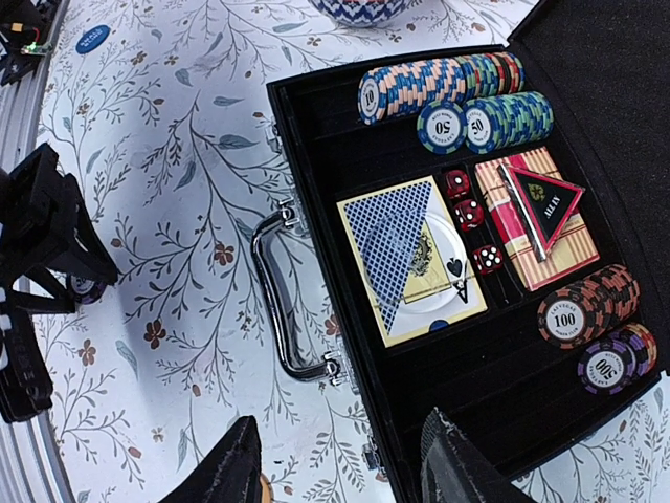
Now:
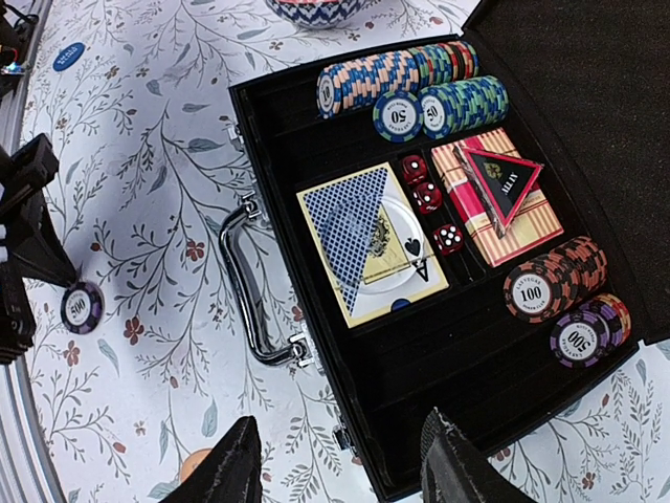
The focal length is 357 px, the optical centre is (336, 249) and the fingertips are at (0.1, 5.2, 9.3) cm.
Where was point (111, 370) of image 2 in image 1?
[129, 373]
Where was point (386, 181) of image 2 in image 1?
[430, 196]
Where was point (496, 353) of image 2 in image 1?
[528, 379]
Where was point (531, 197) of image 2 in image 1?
[570, 221]
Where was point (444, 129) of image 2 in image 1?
[489, 144]
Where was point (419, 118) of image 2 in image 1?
[463, 131]
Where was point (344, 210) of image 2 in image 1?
[387, 224]
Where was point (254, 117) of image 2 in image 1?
[295, 119]
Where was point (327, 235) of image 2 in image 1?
[368, 249]
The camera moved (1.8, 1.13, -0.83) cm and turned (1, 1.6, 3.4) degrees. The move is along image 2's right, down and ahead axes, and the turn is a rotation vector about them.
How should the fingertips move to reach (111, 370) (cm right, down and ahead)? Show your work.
Match in image 1: (129, 373)
Lens distortion: significant, but it mostly cancels in the depth
Without the rotation = (129, 373) rotated by (-1, -1.6, -3.4) degrees = (122, 395)
Parallax in y = 395 − 370 = 25 px
Pixels from centre = 395 − 249 = 146 px
Depth = (focal length × move down − pixels from centre × move ahead) ÷ parallax = (357 × 1.13 − 146 × (-0.83)) ÷ 25 = (403.41 − (-121.18)) ÷ 25 = 524.59 ÷ 25 = 21.0 cm
Right of the camera ≈ -16.1 cm
Down from the camera ≈ 8.6 cm
Offset = (right, down, depth) − fingertips = (-16.1, 8.6, 21.0) − (0.1, 5.2, 9.3) = (-16.2, 3.4, 11.7) cm
Between the fingers? no
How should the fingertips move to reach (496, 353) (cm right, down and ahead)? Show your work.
Match in image 1: (528, 379)
Lens distortion: too large to triangulate
Depth by eye ≈ 19.2 cm
Right of the camera ≈ 9.5 cm
Down from the camera ≈ 6.2 cm
Offset = (right, down, depth) − fingertips = (9.5, 6.2, 19.2) − (0.1, 5.2, 9.3) = (9.4, 1.0, 9.9) cm
Between the fingers? no
